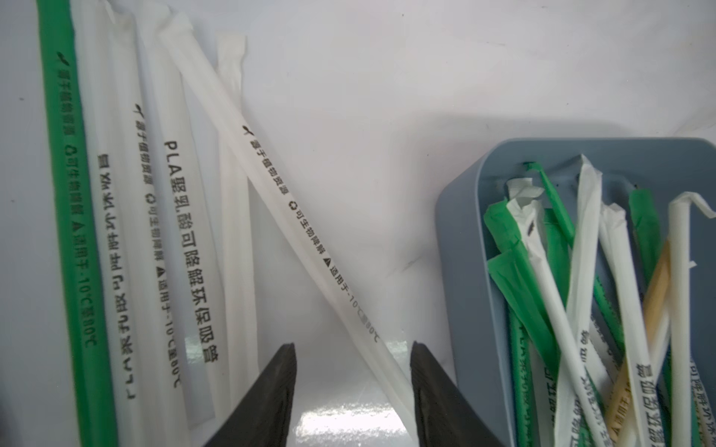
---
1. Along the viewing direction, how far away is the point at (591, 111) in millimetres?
188
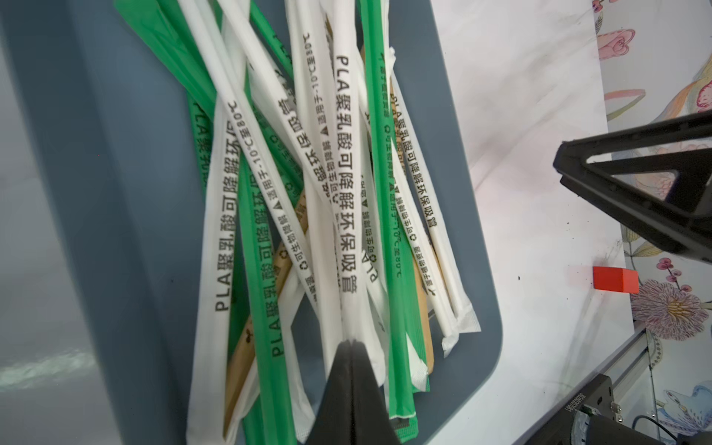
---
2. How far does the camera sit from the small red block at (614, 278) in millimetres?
333
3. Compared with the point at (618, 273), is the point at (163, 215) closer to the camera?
Yes
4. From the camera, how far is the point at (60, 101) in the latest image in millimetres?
83
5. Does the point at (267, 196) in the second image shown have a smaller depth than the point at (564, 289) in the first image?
Yes
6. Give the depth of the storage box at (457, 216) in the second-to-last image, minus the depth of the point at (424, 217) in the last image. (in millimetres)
-50
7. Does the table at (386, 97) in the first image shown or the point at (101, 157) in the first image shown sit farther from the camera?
table at (386, 97) in the first image shown
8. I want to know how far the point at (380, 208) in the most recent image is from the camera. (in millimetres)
125
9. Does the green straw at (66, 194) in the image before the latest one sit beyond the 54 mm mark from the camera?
Yes
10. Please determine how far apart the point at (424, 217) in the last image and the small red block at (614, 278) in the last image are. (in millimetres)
354
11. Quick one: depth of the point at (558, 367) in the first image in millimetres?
126
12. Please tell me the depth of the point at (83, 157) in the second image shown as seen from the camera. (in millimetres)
89
